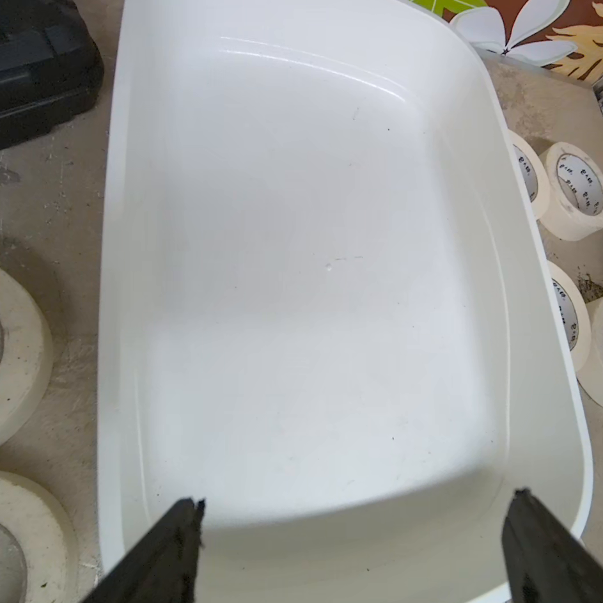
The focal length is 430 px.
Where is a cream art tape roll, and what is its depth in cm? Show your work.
Pixel: (591, 204)
Edge pixels: (574, 240), (580, 149)
Size in pixels = sqrt((580 - 574)^2 + (240 - 149)^2) = 91 px
Real size ≈ 11.8 cm
Distance from the camera = focal length * real size / size in pixels = 430 * 11.8 / 91 = 55.8 cm
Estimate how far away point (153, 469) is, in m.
0.273
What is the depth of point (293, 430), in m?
0.323
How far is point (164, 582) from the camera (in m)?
0.078
